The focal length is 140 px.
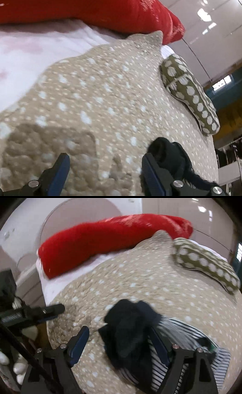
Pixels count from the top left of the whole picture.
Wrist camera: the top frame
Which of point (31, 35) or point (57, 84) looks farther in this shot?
point (31, 35)

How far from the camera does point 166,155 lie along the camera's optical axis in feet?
0.626

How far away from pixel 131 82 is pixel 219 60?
222.8cm

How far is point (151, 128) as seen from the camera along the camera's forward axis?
0.280 m

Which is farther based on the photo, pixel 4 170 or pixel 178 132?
pixel 178 132

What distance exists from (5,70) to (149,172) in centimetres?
17.8

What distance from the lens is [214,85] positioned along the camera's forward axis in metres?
2.824

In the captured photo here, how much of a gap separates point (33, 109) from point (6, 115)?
0.094 feet

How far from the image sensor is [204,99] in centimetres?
52.8

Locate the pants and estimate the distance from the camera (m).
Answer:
[171,154], 0.197 m

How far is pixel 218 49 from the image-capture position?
5.686 feet

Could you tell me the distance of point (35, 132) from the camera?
11.2 centimetres

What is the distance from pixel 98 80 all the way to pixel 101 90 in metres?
0.020

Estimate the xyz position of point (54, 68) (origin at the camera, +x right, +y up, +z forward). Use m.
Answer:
(-0.085, 0.041, 0.169)

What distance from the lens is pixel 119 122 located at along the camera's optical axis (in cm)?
21.7

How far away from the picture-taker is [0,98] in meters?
0.103

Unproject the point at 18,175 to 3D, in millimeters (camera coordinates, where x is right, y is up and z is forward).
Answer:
(-87, -64, 83)

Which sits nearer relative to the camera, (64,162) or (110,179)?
(64,162)

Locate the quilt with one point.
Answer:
(98,92)
